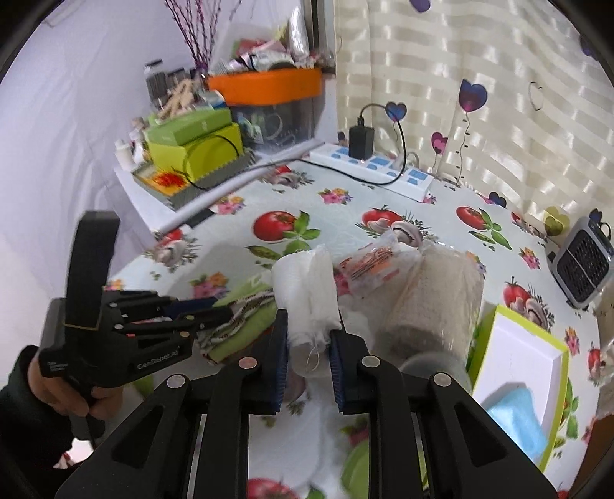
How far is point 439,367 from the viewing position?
139mm

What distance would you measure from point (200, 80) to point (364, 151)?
0.61m

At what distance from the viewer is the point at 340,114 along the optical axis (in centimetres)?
52.2

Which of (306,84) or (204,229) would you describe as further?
(306,84)

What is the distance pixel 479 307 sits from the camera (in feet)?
0.60

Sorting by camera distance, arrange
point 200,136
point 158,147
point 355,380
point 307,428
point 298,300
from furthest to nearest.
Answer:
point 158,147 > point 200,136 > point 307,428 > point 298,300 > point 355,380

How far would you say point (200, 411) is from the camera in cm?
6.4

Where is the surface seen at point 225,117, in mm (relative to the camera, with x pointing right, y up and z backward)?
(-180, 317, -444)

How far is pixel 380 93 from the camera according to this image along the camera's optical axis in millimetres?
397

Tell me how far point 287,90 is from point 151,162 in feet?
1.52

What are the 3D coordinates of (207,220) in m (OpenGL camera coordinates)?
(-0.166, 0.062, -0.372)

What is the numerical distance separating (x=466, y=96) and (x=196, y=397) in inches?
20.33

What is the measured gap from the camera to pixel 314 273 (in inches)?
5.05

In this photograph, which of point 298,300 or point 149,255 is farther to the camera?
point 149,255

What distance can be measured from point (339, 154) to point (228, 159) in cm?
24.9

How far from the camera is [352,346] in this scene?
92mm

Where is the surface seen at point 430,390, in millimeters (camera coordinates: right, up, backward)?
(42, -45, -62)

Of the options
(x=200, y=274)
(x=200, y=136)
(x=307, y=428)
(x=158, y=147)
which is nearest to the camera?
(x=307, y=428)

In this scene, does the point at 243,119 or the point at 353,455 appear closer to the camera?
the point at 353,455

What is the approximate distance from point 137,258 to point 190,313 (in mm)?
238

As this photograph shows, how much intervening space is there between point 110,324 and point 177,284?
16.3cm

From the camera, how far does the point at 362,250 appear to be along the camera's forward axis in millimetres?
272

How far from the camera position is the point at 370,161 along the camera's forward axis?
43.7cm
